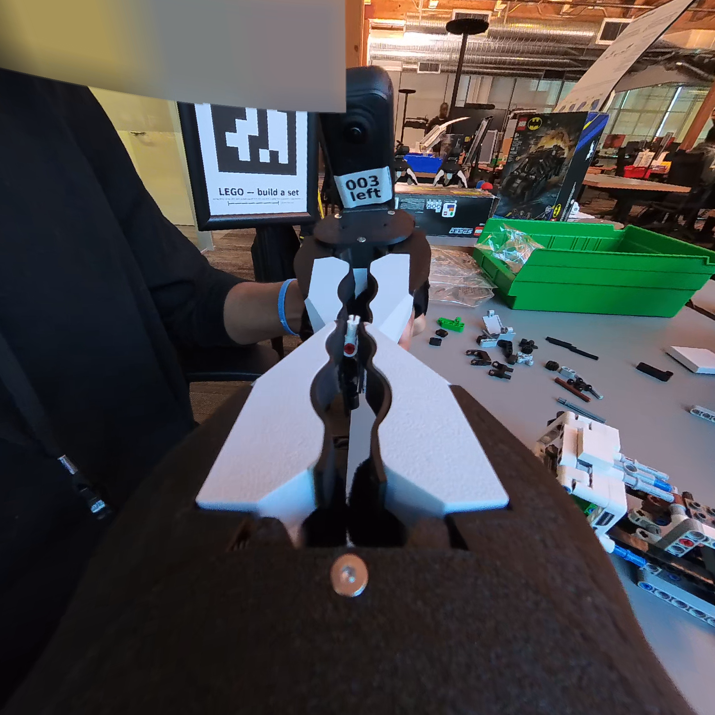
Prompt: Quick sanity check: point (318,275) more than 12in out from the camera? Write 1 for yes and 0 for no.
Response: 0

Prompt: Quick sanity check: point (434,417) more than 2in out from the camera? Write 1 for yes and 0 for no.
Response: 1

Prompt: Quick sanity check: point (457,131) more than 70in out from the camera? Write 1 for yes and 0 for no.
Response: 1

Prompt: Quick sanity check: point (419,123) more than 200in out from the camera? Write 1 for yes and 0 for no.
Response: 0

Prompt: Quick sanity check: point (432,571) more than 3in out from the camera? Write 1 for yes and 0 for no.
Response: 0

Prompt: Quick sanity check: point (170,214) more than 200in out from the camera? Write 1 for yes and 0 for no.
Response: 0

